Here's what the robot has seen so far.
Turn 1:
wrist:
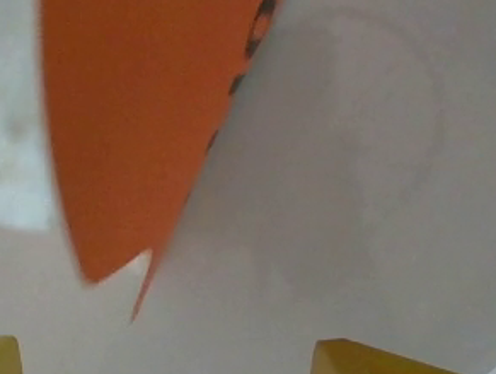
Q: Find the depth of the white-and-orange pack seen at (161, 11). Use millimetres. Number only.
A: 106
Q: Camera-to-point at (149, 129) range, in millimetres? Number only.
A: 119
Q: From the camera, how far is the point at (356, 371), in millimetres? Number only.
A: 83
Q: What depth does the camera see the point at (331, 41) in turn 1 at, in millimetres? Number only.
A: 191
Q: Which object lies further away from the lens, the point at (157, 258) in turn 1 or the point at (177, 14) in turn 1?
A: point at (157, 258) in turn 1
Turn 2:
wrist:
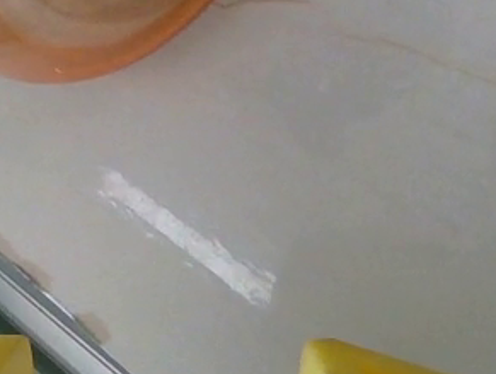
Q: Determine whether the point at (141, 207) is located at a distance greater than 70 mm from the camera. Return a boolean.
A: true
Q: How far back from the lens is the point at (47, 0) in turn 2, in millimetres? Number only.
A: 147
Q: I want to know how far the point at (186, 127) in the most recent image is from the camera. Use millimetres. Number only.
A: 136
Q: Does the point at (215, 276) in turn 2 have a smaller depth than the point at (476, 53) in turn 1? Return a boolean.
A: true
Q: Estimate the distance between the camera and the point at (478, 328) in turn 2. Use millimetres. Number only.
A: 117
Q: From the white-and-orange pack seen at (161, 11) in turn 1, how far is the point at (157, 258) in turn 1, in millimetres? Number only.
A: 108
